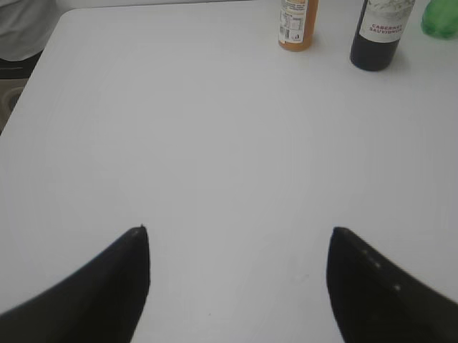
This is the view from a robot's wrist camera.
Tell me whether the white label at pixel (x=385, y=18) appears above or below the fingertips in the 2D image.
The white label at pixel (x=385, y=18) appears above the fingertips in the 2D image.

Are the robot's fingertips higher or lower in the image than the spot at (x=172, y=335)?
The robot's fingertips are higher in the image.

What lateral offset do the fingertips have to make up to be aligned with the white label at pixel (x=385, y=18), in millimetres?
With respect to the gripper tips, the lateral displacement of the white label at pixel (x=385, y=18) is 175 millimetres right.

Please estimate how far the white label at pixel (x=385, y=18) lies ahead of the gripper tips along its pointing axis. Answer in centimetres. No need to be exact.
The forward distance from the fingertips along the approach axis to the white label at pixel (x=385, y=18) is 34 centimetres.

